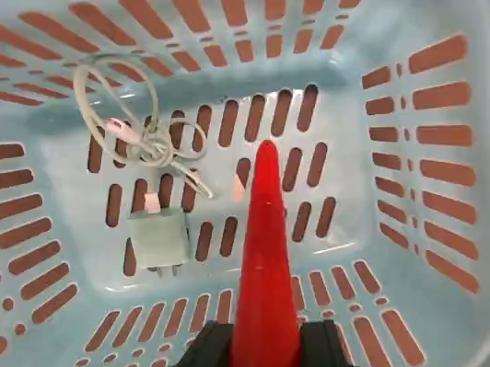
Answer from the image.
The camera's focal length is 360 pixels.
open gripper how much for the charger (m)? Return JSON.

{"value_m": 0.044}

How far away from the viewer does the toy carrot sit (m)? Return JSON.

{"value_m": 0.137}

